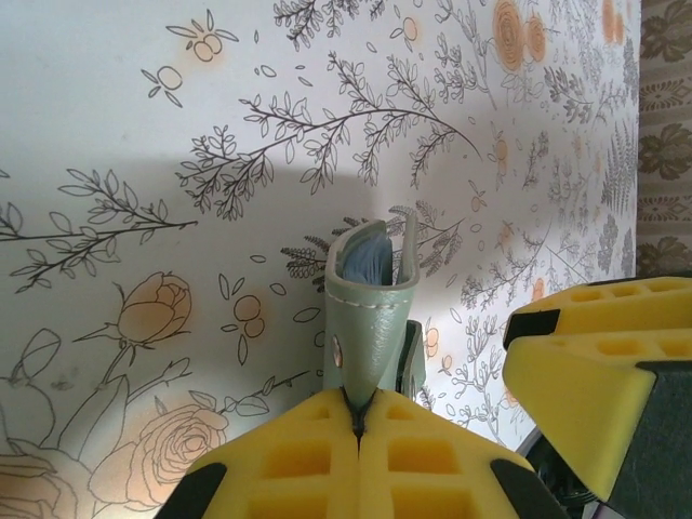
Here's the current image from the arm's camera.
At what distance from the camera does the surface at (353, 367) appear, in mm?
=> 84 mm
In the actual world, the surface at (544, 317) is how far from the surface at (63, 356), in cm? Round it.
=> 14 cm
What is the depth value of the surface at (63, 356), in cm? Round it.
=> 9 cm
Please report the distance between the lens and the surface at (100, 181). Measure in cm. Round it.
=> 9 cm
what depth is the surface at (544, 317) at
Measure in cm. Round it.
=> 14 cm
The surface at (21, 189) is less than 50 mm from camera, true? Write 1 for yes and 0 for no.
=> 0
